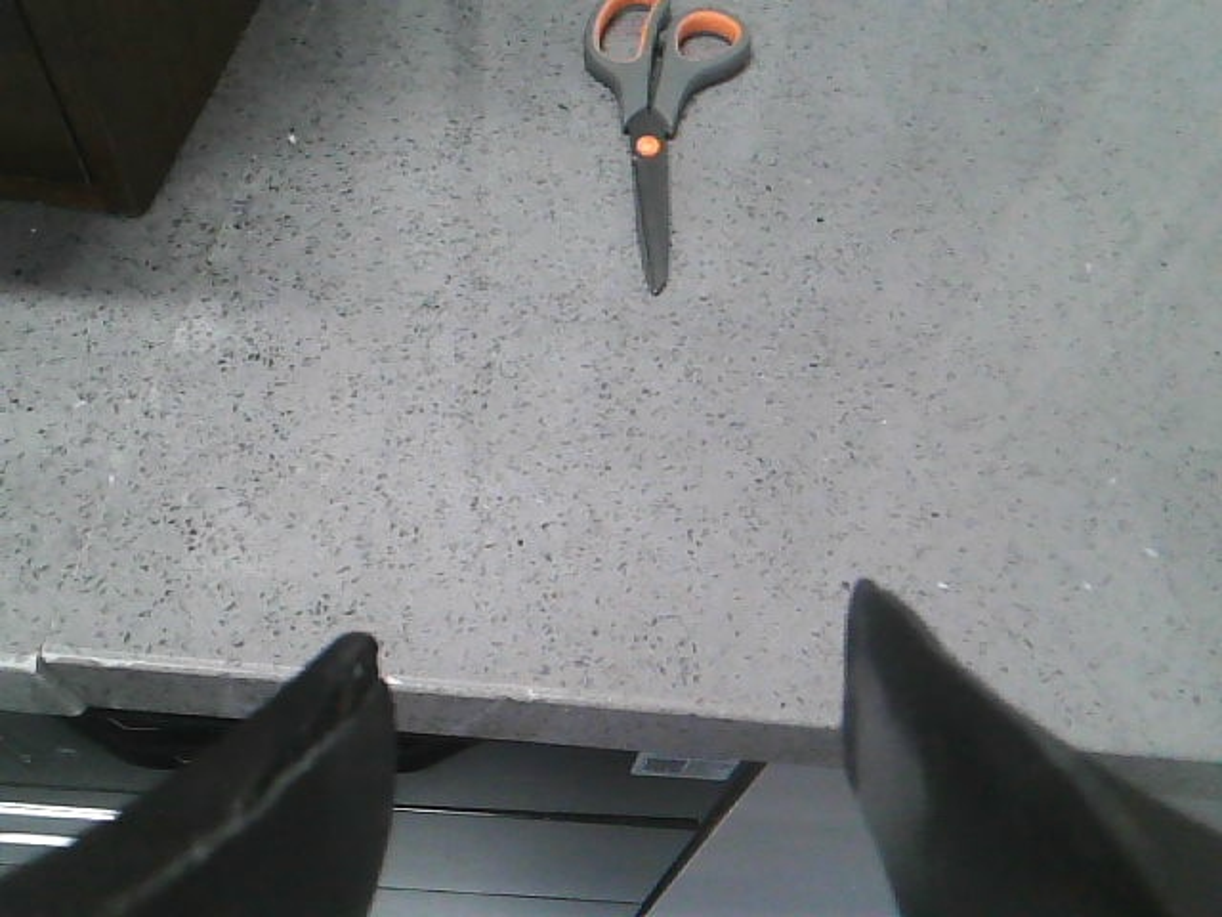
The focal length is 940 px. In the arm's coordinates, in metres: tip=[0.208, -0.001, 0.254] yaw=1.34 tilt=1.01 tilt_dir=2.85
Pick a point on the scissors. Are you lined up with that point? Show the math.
Scissors: at (652, 85)
Spot straight below the gripper: below the image
Gap right in the image ≈ 0.031 m
Gap up in the image ≈ 0.342 m
Image right, in the arm's axes = (cos(yaw), sin(yaw)) = (cos(1.34), sin(1.34)) = (0.229, 0.973)
Image up, in the arm's axes = (-sin(yaw), cos(yaw)) = (-0.973, 0.229)
Move = gap right · image right + gap up · image up = 0.031 · (0.229, 0.973) + 0.342 · (-0.973, 0.229) = (-0.326, 0.108) m
New position = tip + move = (0.208, -0.001) + (-0.326, 0.108) = (-0.118, 0.107) m
Distance to move = √((-0.326)² + 0.108²) = 0.343 m
Lined up (within 0.02 m)? 0.343 ≥ 0.02, so no
